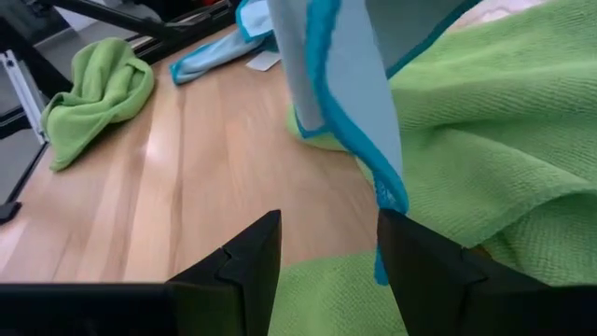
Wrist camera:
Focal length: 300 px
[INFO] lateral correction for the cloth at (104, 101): Left
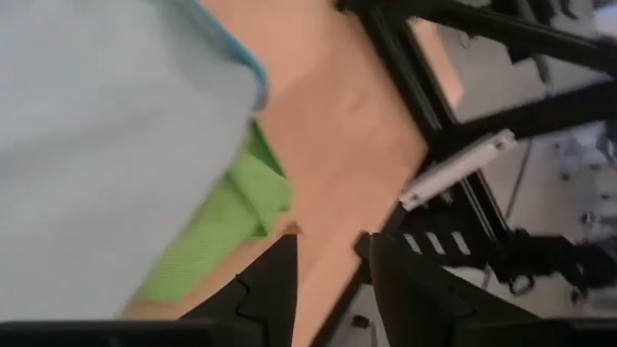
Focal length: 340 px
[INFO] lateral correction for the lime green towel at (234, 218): Left
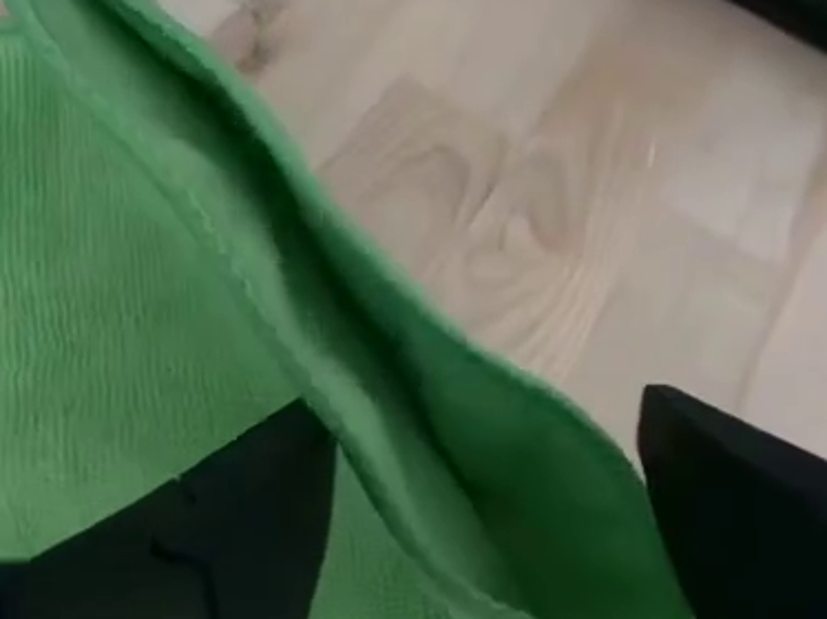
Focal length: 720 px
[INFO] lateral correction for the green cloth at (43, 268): Left
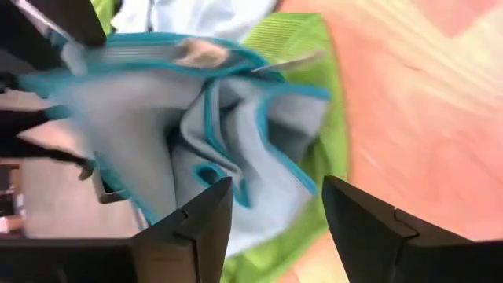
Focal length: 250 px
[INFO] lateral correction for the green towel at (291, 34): Right
